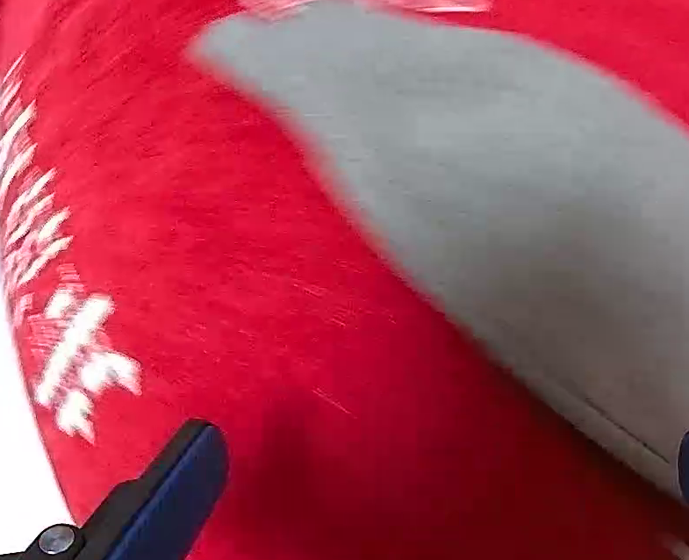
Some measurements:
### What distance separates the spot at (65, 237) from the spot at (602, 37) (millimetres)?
229 millimetres

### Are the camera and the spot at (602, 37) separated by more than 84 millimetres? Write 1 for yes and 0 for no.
1

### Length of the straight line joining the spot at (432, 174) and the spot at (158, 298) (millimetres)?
92 millimetres

